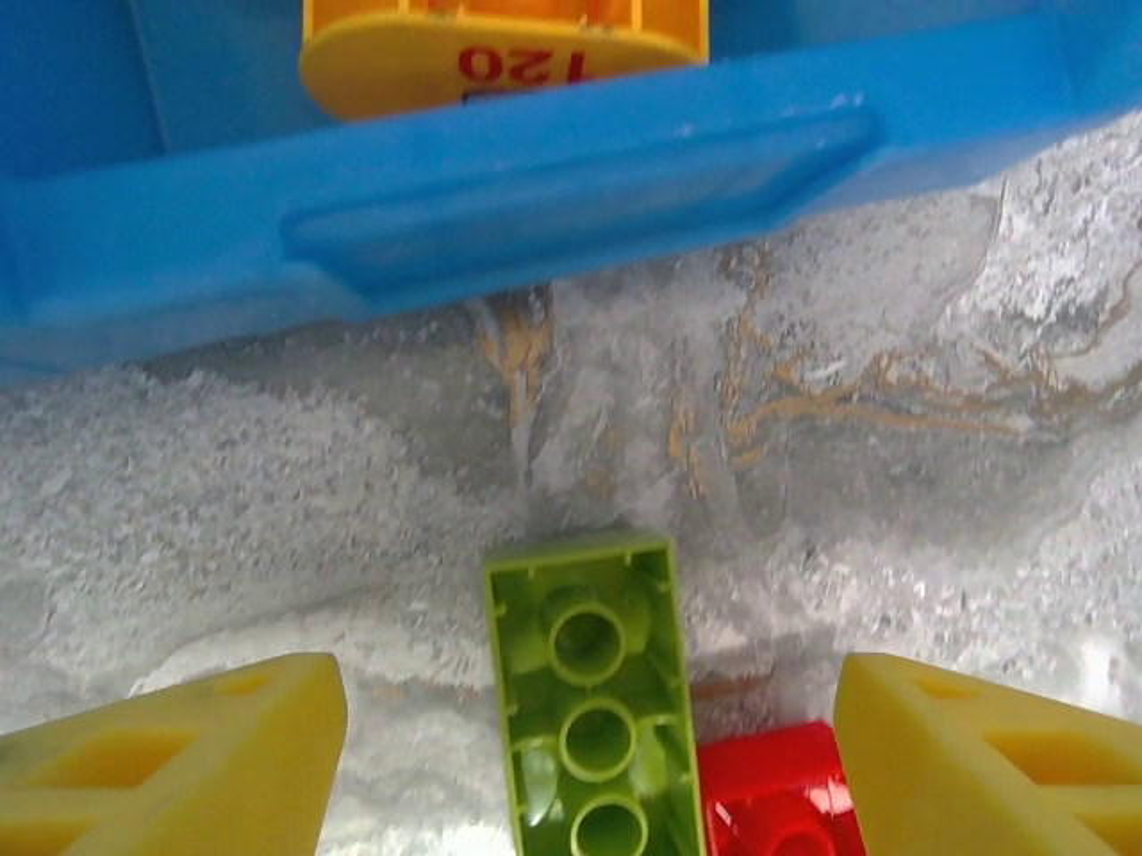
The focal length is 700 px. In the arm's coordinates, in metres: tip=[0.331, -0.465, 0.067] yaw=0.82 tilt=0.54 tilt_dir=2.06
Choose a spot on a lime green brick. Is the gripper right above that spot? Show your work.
Lime green brick: pixel (587, 716)
Where the gripper would land: (563, 649)
Gap right in the image ≈ 0.005 m
Gap up in the image ≈ -0.012 m
Image right, in the arm's axes = (cos(yaw), sin(yaw)) = (cos(0.82), sin(0.82)) = (0.682, 0.731)
Image up, in the arm's axes = (-sin(yaw), cos(yaw)) = (-0.731, 0.682)
Move = gap right * image right + gap up * image up = 0.005 * (0.682, 0.731) + (-0.012) * (-0.731, 0.682) = (0.012, -0.005) m
Goal = tip + move = (0.331, -0.465) + (0.012, -0.005) = (0.343, -0.470) m
Length of the move = sqrt(0.012^2 + (-0.005)^2) = 0.013 m
Lined up (within 0.02 m)? 0.013 < 0.02, so yes
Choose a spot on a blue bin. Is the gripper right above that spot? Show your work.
Blue bin: pixel (537, 204)
Where the gripper would land: (563, 649)
Gap right in the image ≈ -0.008 m
Gap up in the image ≈ 0.061 m
Image right, in the arm's axes = (cos(yaw), sin(yaw)) = (cos(0.82), sin(0.82)) = (0.682, 0.731)
Image up, in the arm's axes = (-sin(yaw), cos(yaw)) = (-0.731, 0.682)
Move = gap right * image right + gap up * image up = -0.008 * (0.682, 0.731) + 0.061 * (-0.731, 0.682) = (-0.050, 0.036) m
Goal = tip + move = (0.331, -0.465) + (-0.050, 0.036) = (0.281, -0.429) m
Length of the move = sqrt((-0.050)^2 + 0.036^2) = 0.062 m
Lined up (within 0.02 m)? 0.062 >= 0.02, so no
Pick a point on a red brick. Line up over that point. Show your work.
Red brick: pixel (777, 805)
Where the gripper would land: (563, 649)
Gap right in the image ≈ 0.037 m
Gap up in the image ≈ -0.028 m
Image right, in the arm's axes = (cos(yaw), sin(yaw)) = (cos(0.82), sin(0.82)) = (0.682, 0.731)
Image up, in the arm's axes = (-sin(yaw), cos(yaw)) = (-0.731, 0.682)
Move = gap right * image right + gap up * image up = 0.037 * (0.682, 0.731) + (-0.028) * (-0.731, 0.682) = (0.046, 0.008) m
Goal = tip + move = (0.331, -0.465) + (0.046, 0.008) = (0.377, -0.457) m
Length of the move = sqrt(0.046^2 + 0.008^2) = 0.047 m
Already lined up (within 0.02 m)? 0.047 >= 0.02, so no
